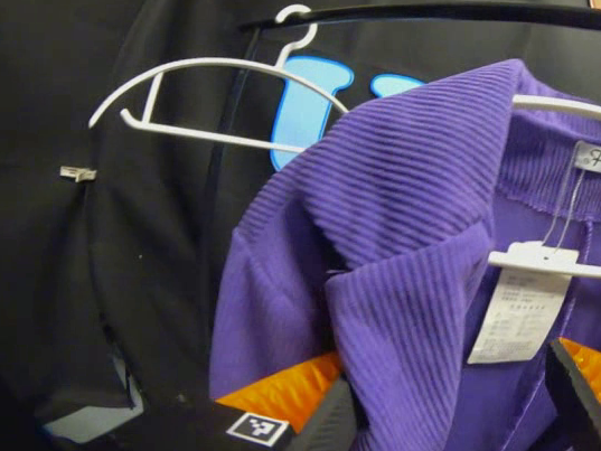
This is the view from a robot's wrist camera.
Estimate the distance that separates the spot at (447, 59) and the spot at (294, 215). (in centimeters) 62 cm
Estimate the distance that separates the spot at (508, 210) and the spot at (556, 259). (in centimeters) 4 cm
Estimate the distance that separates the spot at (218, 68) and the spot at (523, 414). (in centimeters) 87 cm
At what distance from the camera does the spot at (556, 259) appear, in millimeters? 149 mm
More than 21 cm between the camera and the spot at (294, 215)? no
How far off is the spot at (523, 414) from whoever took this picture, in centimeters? 18 cm
